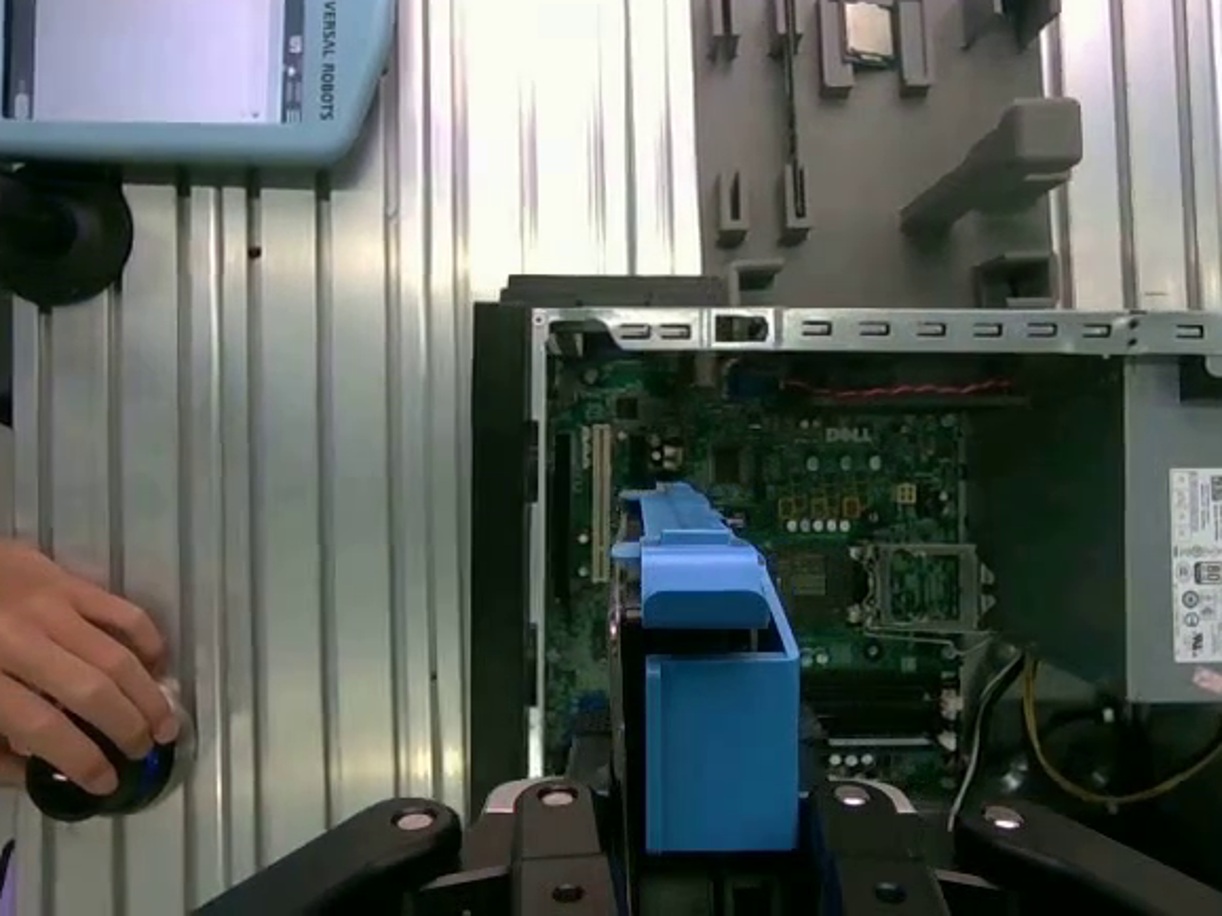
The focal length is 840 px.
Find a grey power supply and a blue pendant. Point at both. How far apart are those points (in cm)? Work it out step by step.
Grey power supply: pixel (1208, 556), depth ≈ 33.4 cm
Blue pendant: pixel (174, 32), depth ≈ 45.8 cm
Gap in the image plane ≈ 55.5 cm
Depth gap = 45.8 - 33.4 = 12.4 cm
Straight-line distance = sqrt(gap in the image plane^2 + depth gap^2) = sqrt(55.5^2 + 12.4^2) = 56.9 cm
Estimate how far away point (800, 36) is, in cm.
48.4
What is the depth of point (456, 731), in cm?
47.9
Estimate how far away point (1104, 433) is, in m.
0.35
